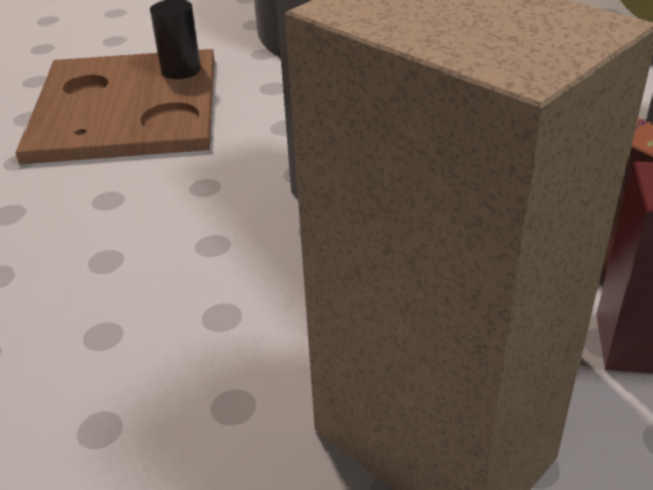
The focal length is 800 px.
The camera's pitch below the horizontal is 39 deg.
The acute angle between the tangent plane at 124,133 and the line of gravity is 90 deg.
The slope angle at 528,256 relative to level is 90 deg.
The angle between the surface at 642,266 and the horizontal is 90 deg.
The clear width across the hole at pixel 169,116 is 37 mm.
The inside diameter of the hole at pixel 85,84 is 31 mm.
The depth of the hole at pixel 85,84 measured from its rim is 8 mm.
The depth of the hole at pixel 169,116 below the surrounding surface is 5 mm.
